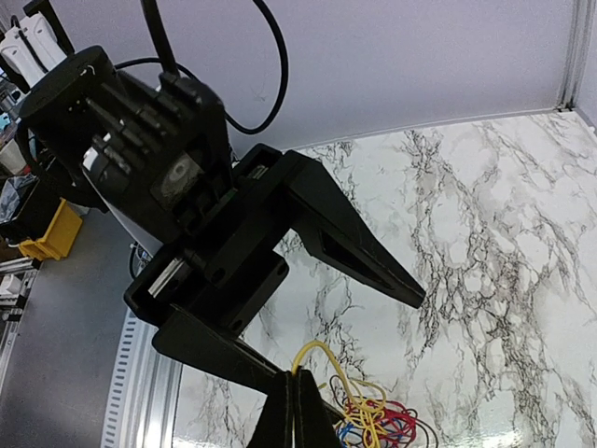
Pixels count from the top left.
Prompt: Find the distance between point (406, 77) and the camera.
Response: 49.9 cm

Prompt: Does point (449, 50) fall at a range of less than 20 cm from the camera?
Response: Nope

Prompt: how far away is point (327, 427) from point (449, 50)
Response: 57.4 cm

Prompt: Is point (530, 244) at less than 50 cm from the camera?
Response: Yep

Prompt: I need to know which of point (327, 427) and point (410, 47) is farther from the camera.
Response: Point (410, 47)

